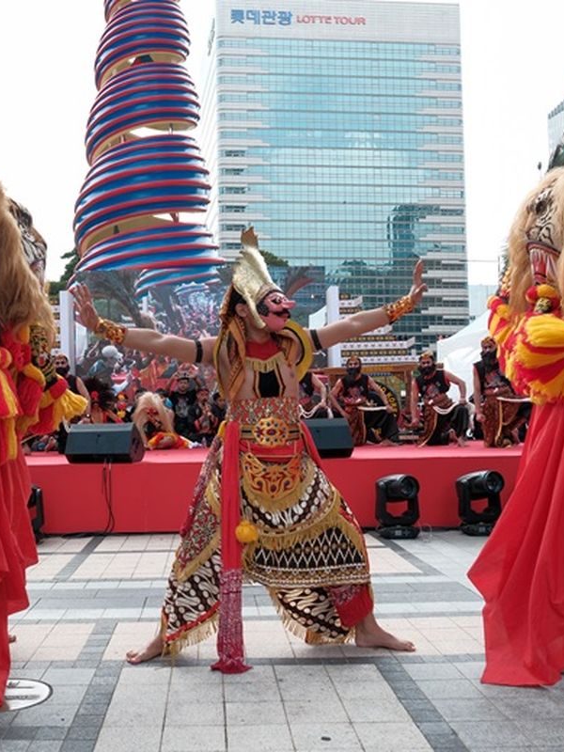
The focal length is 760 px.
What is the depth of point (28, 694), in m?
3.252
